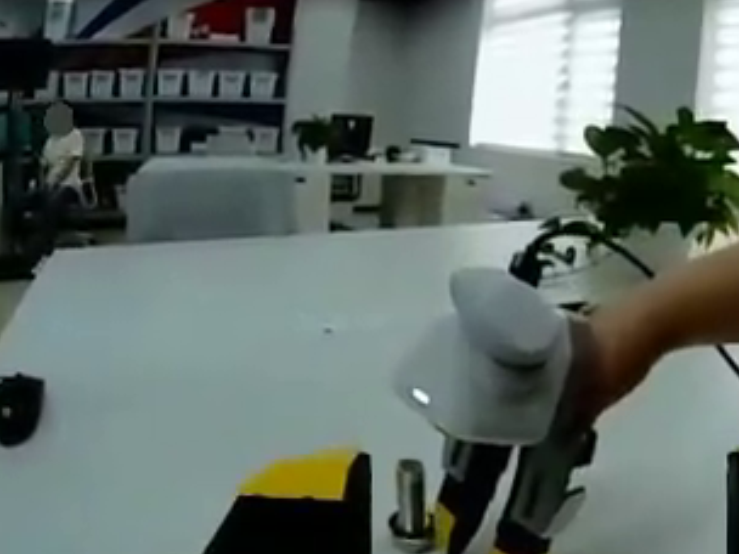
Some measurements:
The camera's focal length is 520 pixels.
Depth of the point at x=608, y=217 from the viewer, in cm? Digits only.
95
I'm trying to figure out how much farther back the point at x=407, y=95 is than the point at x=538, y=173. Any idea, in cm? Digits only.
199
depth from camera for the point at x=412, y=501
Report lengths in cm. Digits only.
31
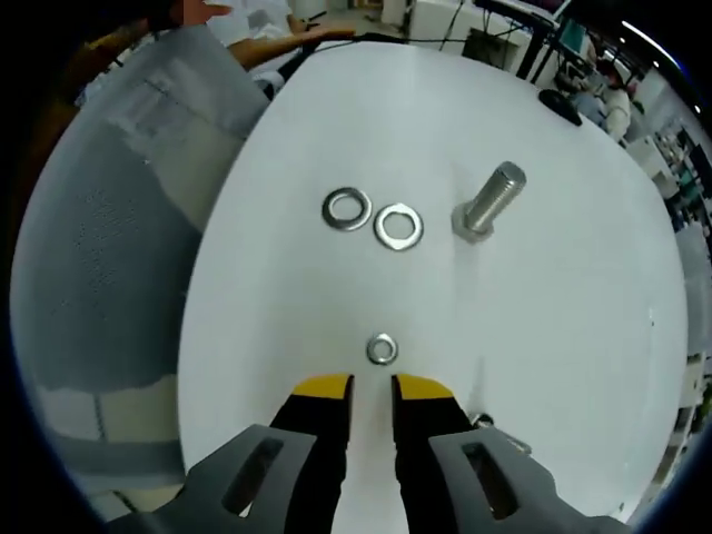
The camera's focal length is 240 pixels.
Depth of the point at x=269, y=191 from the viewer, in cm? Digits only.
17
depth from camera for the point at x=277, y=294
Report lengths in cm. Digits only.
15
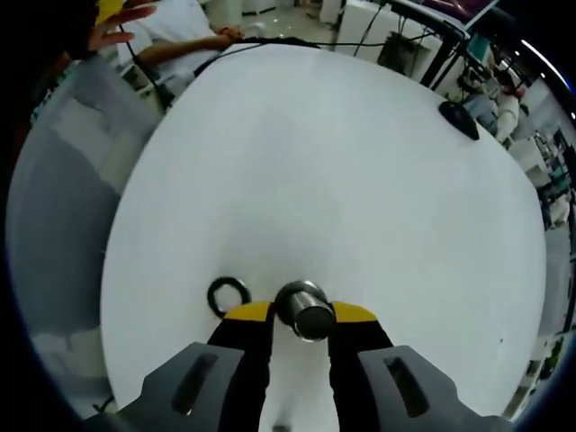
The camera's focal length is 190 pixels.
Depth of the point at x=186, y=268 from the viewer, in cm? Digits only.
13
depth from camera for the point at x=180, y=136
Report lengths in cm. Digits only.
17
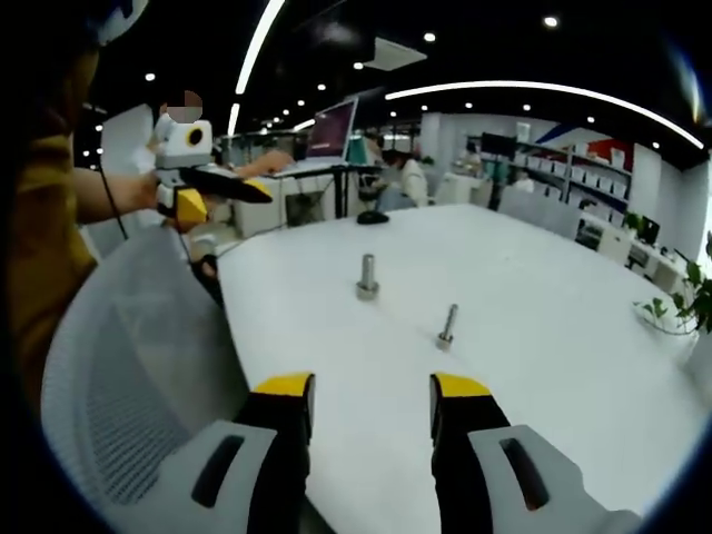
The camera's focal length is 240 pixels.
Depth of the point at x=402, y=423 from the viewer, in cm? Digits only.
18
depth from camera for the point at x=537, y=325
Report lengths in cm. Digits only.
29
